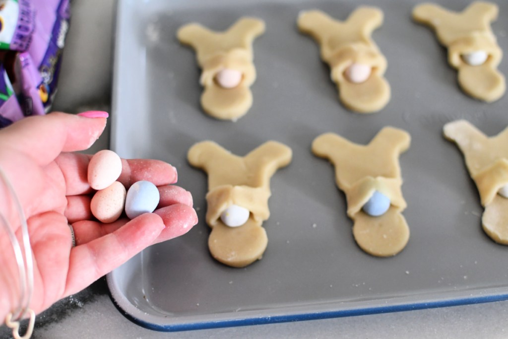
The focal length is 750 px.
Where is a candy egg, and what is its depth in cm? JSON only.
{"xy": [108, 203], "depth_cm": 37.4}
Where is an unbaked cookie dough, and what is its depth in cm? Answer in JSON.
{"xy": [371, 187], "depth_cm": 40.6}
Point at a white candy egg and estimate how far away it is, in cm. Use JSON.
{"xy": [103, 169], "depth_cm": 37.3}
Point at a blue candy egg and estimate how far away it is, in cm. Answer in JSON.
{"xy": [141, 198], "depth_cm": 37.1}
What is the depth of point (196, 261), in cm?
40.2
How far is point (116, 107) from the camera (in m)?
0.433
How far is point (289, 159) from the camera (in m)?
0.439
